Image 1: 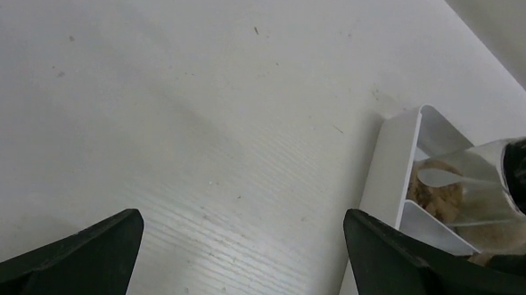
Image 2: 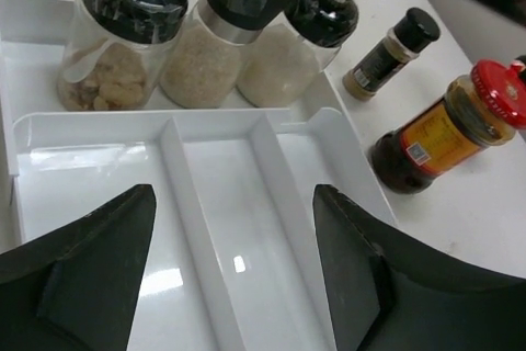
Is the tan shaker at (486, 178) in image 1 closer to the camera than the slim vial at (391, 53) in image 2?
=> yes
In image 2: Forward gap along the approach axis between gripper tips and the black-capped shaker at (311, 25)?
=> 187 millimetres
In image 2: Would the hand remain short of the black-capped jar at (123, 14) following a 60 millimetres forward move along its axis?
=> yes
